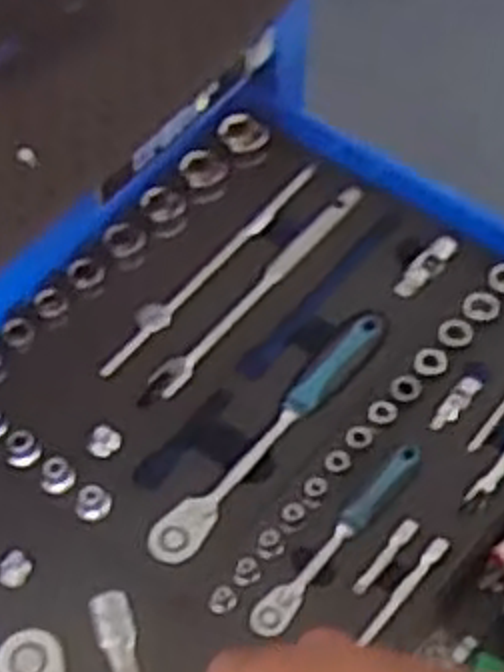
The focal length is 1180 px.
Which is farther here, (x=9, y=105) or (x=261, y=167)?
(x=261, y=167)

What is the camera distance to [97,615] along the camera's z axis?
569 millimetres

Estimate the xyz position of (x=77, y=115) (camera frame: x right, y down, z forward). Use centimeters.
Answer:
(-9.6, -11.9, 66.0)

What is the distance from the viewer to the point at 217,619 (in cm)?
56.7

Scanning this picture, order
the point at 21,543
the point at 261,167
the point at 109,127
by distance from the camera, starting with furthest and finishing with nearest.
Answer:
the point at 261,167, the point at 109,127, the point at 21,543

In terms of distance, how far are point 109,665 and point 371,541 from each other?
0.146 metres

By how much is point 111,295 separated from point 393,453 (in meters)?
0.189

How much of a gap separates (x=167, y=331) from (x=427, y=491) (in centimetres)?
17.4

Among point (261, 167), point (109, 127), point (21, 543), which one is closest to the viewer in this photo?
point (21, 543)

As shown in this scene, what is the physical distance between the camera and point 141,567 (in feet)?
1.923

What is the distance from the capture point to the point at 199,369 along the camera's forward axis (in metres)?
0.660

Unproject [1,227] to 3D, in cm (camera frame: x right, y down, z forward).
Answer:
(-13.0, -5.6, 61.8)

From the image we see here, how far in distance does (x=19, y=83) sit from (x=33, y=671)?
31.8 cm

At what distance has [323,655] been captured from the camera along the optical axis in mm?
461

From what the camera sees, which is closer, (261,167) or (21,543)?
(21,543)

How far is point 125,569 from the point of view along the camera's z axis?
1.923ft

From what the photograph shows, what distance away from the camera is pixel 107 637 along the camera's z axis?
0.561 meters

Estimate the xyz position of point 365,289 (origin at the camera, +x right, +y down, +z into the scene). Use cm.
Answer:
(6.4, -2.6, 68.5)

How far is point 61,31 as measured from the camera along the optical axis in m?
0.677

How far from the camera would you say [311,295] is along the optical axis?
68.8 centimetres

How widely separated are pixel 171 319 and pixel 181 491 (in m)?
0.112

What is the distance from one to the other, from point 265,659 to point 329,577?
0.111 m

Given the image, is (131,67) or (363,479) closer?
(363,479)
